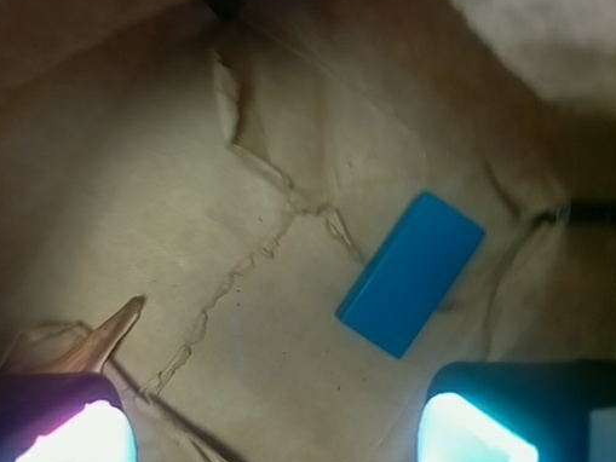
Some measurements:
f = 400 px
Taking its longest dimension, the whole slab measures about 0.060 m.
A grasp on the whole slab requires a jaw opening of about 0.030 m.
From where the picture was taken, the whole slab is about 0.152 m away.
